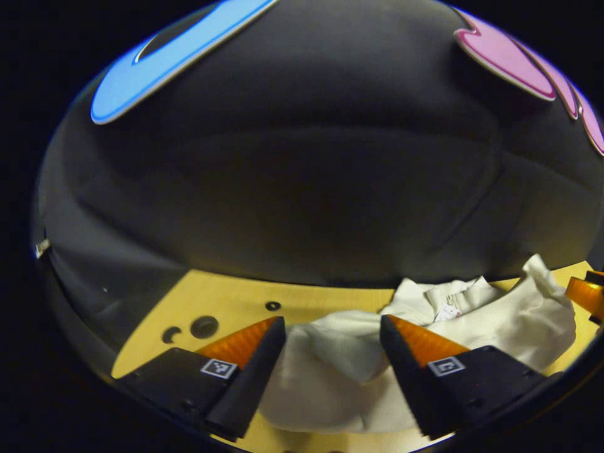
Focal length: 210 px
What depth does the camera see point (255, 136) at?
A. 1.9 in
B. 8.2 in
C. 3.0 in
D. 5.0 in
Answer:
D
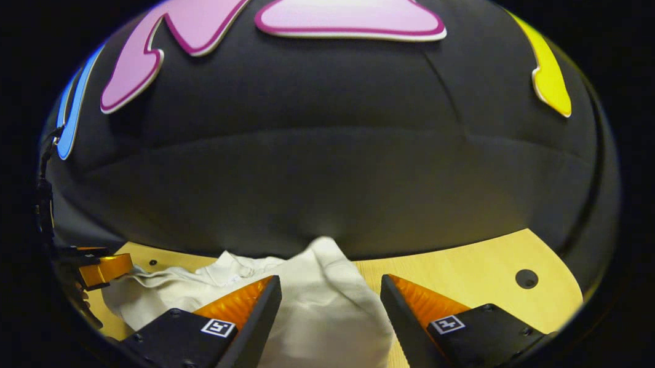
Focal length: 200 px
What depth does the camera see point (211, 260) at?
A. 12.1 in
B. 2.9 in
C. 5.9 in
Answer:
A
